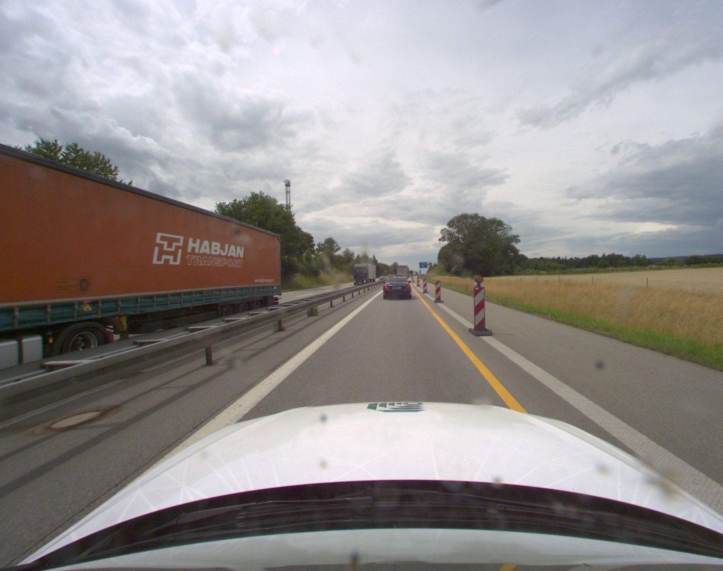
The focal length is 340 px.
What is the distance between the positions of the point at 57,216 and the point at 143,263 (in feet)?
7.30

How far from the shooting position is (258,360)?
6645 millimetres

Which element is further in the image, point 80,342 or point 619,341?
point 80,342

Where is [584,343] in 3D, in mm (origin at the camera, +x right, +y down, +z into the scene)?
(4719, 1216, 6837)

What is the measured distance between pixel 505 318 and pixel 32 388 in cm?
1106

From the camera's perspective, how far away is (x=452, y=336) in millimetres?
8304

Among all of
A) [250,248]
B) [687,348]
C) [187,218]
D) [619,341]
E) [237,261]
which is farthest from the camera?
[250,248]

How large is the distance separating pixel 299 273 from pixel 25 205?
6011 cm

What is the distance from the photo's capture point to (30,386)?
3.43m

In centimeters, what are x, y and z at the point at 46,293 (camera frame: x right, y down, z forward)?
(-564, 13, 673)

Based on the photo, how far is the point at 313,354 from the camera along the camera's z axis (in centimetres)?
683

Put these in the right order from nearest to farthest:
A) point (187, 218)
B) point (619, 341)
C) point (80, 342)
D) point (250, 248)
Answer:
point (619, 341)
point (80, 342)
point (187, 218)
point (250, 248)

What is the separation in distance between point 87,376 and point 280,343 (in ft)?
15.3

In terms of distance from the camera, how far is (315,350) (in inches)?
286

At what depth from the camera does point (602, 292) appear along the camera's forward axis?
2030 cm

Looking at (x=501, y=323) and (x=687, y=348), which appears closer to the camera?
(x=687, y=348)

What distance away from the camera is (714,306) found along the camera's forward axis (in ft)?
39.6

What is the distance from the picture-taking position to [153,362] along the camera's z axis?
4994 mm

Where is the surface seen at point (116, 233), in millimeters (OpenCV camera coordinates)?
(-5497, -1180, 8248)

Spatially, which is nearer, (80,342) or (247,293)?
(80,342)

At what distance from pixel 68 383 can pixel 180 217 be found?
300 inches

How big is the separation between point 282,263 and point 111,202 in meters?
11.0

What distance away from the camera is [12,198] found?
6262 mm
